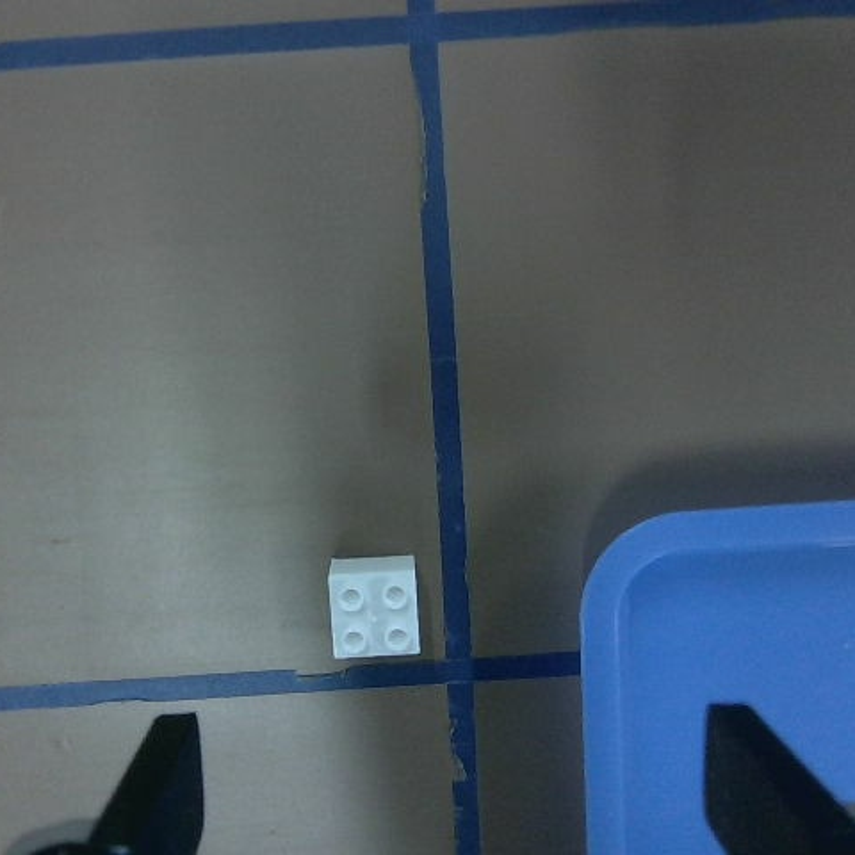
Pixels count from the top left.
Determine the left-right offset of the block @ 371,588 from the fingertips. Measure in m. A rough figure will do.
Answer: 0.02 m to the left.
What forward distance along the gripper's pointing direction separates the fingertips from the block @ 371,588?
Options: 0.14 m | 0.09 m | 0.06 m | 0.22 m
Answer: 0.14 m
